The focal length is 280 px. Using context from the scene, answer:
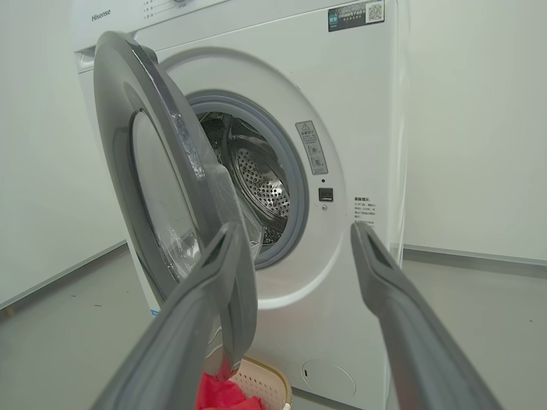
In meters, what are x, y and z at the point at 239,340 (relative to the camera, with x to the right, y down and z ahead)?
(-0.032, 0.124, 0.259)

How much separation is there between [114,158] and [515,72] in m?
0.93

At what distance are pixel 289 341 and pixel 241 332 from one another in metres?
0.31

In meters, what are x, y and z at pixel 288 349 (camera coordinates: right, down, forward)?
(0.027, 0.274, 0.535)

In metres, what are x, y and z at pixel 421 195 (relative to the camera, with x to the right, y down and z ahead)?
(0.480, -0.033, 0.900)

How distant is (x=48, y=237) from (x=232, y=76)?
112.3 centimetres

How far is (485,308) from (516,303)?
3.80 inches

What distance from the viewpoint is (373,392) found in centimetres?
48.2

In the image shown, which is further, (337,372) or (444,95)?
(444,95)

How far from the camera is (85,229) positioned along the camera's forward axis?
1.22 meters

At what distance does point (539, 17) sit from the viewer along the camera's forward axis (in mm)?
615

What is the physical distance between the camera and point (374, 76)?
310 mm

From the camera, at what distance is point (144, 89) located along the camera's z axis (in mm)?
213

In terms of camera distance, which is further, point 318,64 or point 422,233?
point 422,233

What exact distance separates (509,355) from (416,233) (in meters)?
0.43

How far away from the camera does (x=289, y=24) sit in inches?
12.74

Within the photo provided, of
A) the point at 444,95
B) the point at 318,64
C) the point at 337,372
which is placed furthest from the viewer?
the point at 444,95

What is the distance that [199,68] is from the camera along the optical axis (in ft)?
1.34

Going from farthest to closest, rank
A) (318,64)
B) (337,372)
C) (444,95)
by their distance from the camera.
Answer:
(444,95)
(337,372)
(318,64)

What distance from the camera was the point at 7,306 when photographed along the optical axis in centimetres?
104.4

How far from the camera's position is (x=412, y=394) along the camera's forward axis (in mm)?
55

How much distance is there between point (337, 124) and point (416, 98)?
59.9 centimetres

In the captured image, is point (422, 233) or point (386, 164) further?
point (422, 233)
